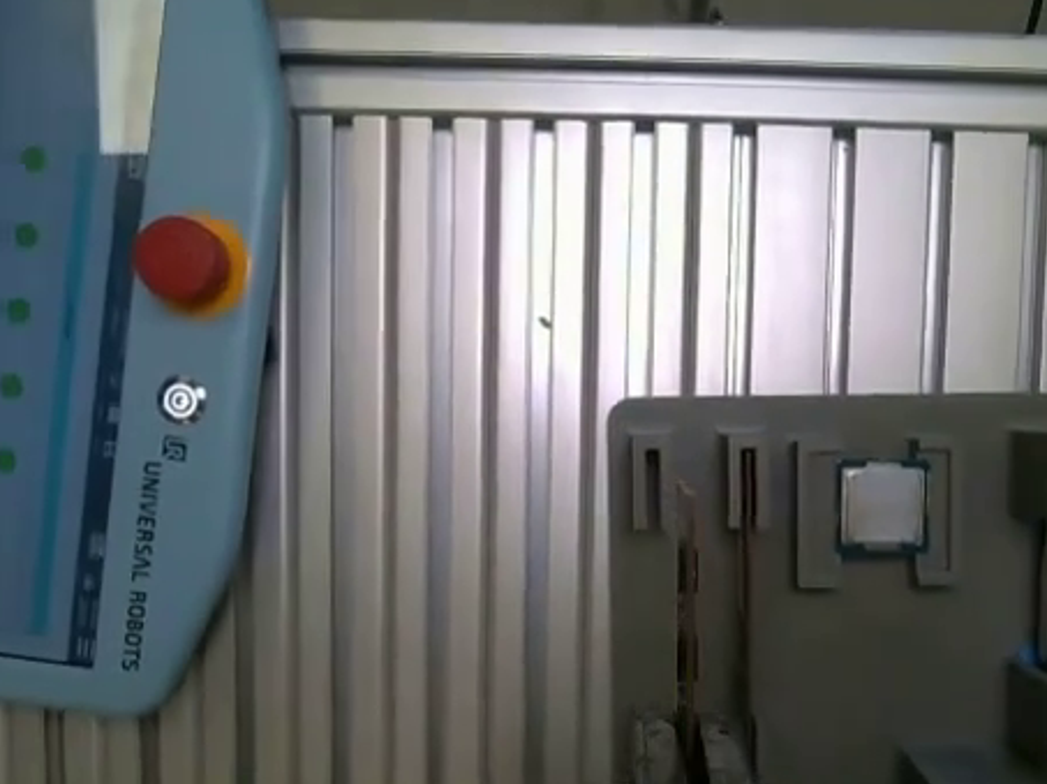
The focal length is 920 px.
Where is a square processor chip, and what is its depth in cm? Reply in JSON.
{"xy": [877, 509], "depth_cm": 35.3}
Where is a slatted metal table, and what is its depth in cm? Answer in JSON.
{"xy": [481, 387], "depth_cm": 36.7}
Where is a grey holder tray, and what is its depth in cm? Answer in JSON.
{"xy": [826, 690], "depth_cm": 36.9}
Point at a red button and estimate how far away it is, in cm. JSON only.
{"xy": [186, 260], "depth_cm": 31.1}
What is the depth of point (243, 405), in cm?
33.7
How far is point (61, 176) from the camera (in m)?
0.330
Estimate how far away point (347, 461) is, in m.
0.369
